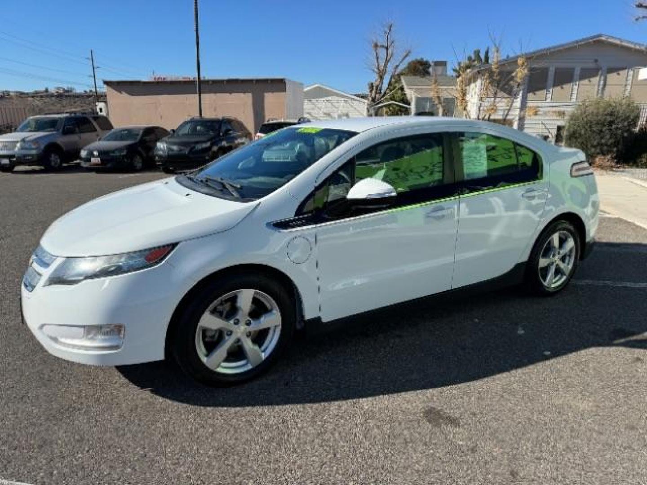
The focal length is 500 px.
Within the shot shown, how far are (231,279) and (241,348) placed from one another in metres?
0.49

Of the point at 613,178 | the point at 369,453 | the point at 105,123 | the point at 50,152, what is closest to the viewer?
the point at 369,453

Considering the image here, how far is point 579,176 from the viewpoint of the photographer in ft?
14.2

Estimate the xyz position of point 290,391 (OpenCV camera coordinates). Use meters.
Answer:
(-0.20, 0.90, 2.99)

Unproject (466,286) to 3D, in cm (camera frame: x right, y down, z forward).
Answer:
(108, 34, 376)

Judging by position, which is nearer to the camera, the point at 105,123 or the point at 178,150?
the point at 178,150

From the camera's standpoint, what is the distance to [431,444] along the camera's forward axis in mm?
2527

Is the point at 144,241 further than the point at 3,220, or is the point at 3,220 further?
the point at 3,220

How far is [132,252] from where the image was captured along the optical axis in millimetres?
2641

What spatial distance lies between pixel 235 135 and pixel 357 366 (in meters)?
12.5

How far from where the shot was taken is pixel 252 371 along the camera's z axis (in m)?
3.06

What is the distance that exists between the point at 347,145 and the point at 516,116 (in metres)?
20.4

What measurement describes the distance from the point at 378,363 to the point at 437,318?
3.00ft

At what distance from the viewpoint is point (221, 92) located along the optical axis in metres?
28.8

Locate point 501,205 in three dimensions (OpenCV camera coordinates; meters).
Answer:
(1.35, -0.29, 3.77)

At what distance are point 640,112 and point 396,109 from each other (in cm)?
2867

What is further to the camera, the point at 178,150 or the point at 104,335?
the point at 178,150

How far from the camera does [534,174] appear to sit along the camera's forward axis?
4016mm

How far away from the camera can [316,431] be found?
2.63 m

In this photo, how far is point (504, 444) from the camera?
8.29 feet

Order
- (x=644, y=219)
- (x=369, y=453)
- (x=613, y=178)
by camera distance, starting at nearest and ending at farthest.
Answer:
(x=369, y=453) → (x=644, y=219) → (x=613, y=178)

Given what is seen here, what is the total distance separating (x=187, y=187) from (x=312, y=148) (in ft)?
3.12

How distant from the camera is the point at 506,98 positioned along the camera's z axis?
862 inches
